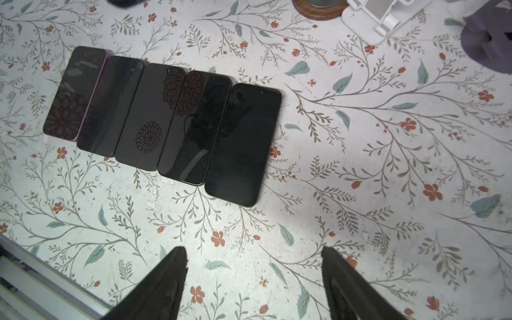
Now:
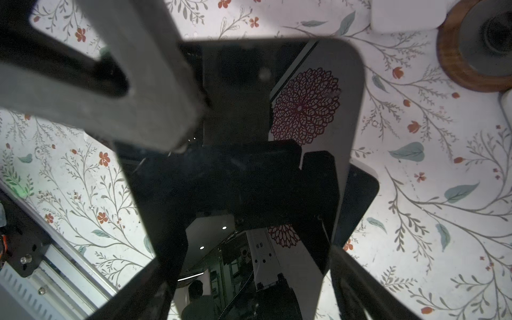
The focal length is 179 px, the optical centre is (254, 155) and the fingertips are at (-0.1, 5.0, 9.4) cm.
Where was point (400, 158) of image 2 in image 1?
[294, 75]
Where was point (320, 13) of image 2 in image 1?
[216, 6]
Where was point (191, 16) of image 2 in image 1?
[130, 32]
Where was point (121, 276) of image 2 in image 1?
[75, 263]
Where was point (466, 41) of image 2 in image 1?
out of view
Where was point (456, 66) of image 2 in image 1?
[306, 8]
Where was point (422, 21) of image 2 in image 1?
out of view
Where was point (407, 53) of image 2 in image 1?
[277, 12]
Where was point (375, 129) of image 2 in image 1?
[271, 62]
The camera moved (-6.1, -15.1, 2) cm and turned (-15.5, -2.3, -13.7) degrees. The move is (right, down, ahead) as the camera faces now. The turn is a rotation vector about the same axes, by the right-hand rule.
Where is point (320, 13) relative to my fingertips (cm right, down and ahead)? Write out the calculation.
Match in image 1: (216, 6)
Lens distortion: small, but non-square pixels can throw off triangulation
Depth by eye ≈ 19.8 cm
Right of the camera ≈ 7.3 cm
Down from the camera ≈ -14.8 cm
Offset = (right, down, depth) - fingertips = (7.3, -14.8, 19.8) - (-0.1, 5.0, 9.4) = (7.4, -19.8, 10.4) cm
Would the fingertips close on that exact spot? no
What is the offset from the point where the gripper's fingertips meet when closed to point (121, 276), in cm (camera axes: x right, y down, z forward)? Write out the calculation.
Match in image 1: (75, 263)
Lens distortion: small
With the camera's turn undone = (75, 263) rotated by (15.5, 2.3, 13.7) degrees = (90, 165)
Shift in y = 165 - 276 = -111 px
Pixels from centre = 165 - 155 = 10 px
Depth = (focal length * move down - pixels from centre * move ahead) / shift = (179 * (-15.1) - 10 * 2) / (-111) = (-2702.9 - 20) / (-111) = -2722.9 / (-111) = 24.5 cm
Right of the camera ≈ -18.3 cm
Down from the camera ≈ 15.6 cm
Offset = (right, down, depth) - fingertips = (-18.3, 15.6, 24.5) - (-0.1, 5.0, 9.4) = (-18.2, 10.6, 15.1) cm
Would the fingertips close on that exact spot? no
